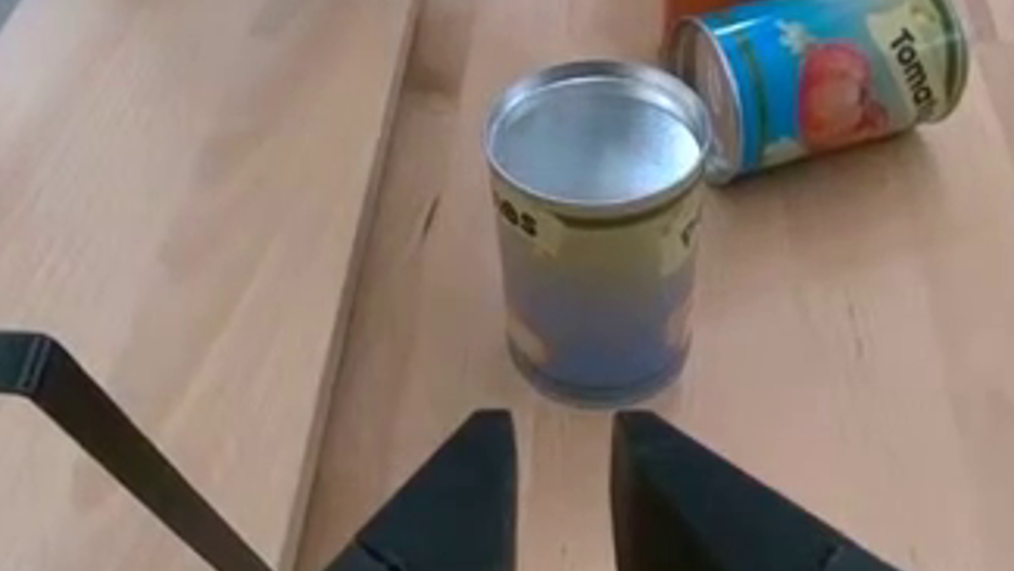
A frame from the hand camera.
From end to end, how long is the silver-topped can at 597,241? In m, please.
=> 0.115 metres.
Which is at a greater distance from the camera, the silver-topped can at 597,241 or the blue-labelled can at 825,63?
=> The blue-labelled can.
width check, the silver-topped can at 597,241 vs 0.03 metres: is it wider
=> Yes.
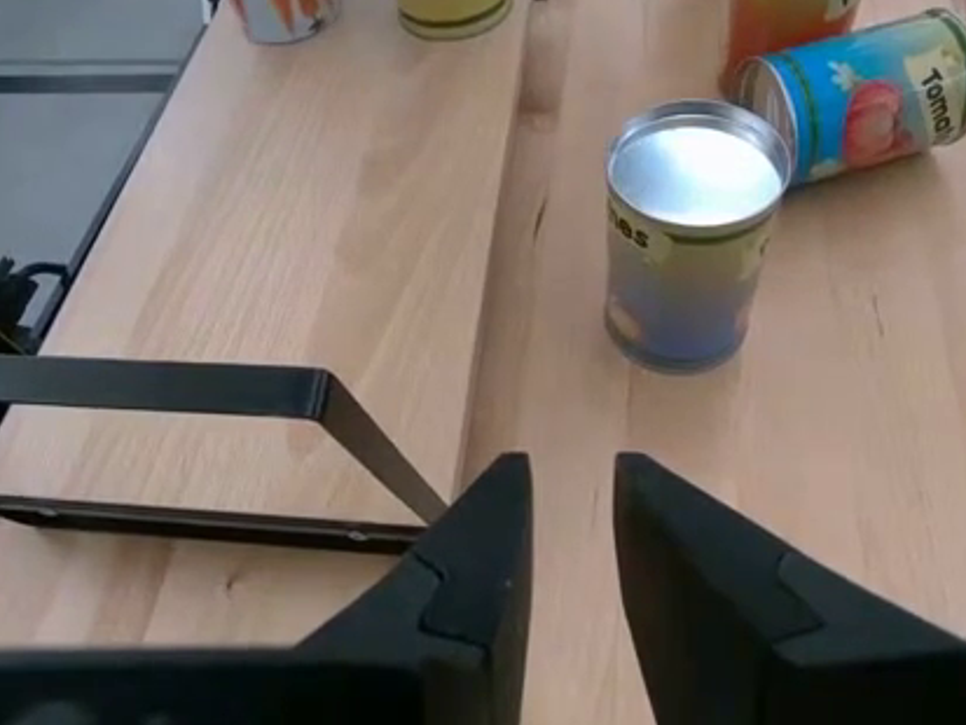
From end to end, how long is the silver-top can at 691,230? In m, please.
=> 0.115 metres.
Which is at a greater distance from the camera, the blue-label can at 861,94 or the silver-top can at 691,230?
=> The blue-label can.
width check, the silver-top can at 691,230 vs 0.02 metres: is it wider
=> Yes.
